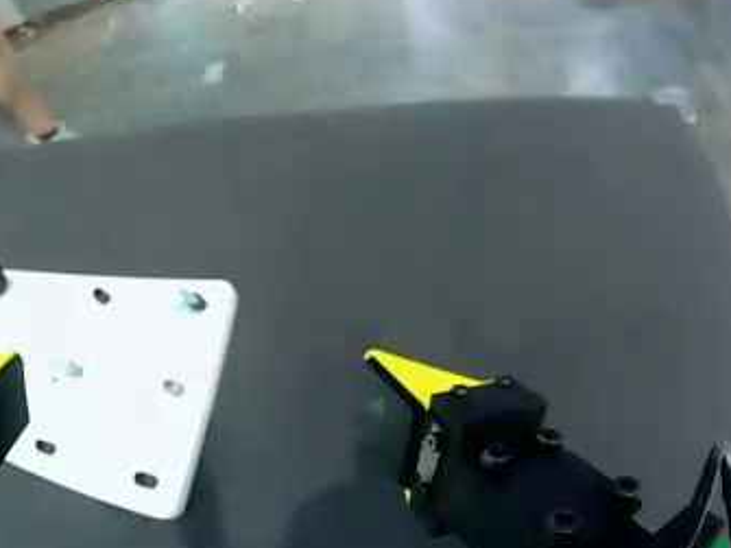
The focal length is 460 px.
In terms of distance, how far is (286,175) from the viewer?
1.148ft

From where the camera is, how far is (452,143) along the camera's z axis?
0.344 metres

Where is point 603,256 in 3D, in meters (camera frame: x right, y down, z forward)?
(0.159, -0.004, 0.275)

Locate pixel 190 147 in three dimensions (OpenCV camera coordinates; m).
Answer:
(-0.156, -0.115, 0.386)

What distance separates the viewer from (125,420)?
9.84 inches

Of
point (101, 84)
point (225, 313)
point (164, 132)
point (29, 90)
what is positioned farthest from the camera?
point (101, 84)

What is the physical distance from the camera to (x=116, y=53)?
195.7cm

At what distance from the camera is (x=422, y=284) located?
0.287 meters

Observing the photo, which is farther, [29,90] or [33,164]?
[29,90]

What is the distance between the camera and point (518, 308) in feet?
0.882

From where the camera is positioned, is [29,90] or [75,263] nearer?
[75,263]

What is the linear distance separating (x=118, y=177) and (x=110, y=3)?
3130mm

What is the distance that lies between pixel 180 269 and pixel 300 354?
0.378 feet

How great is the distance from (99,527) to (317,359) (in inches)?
6.67

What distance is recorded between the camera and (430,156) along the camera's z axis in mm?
340

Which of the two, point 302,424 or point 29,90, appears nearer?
point 302,424

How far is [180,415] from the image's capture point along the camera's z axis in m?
0.251

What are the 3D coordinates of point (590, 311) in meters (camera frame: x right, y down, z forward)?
(0.140, 0.027, 0.259)

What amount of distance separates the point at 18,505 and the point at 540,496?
31.7 cm

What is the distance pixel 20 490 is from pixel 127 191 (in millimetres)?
273

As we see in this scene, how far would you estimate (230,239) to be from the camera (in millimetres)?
324

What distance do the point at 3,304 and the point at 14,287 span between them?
0.019 meters

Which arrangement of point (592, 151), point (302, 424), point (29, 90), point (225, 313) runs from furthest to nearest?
point (29, 90), point (592, 151), point (225, 313), point (302, 424)
